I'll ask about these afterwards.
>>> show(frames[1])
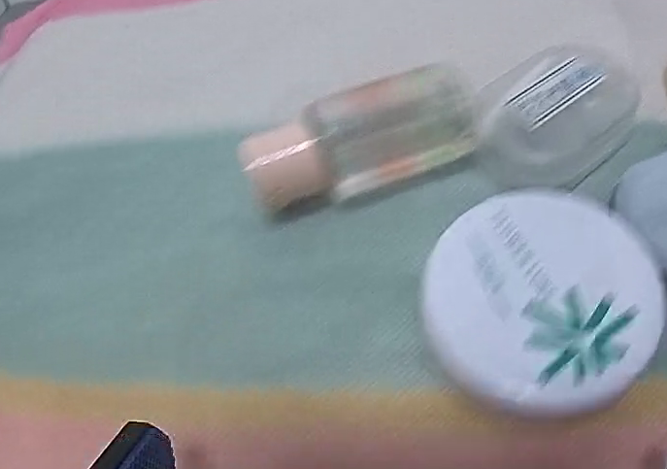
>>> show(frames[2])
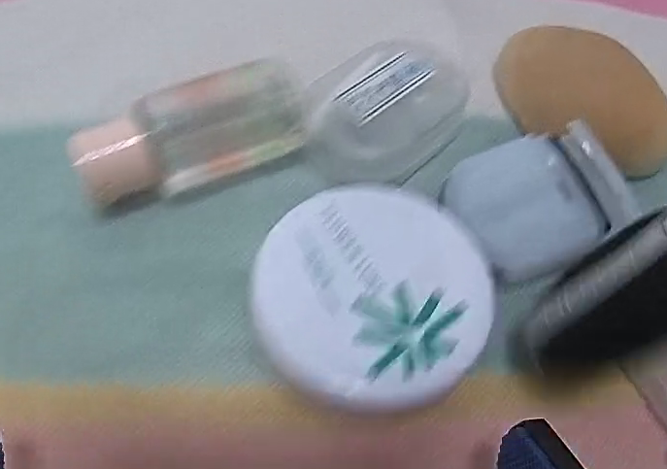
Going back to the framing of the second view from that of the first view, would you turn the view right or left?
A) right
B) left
A
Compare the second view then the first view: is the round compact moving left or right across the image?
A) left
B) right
B
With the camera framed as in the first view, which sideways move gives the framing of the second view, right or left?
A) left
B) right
B
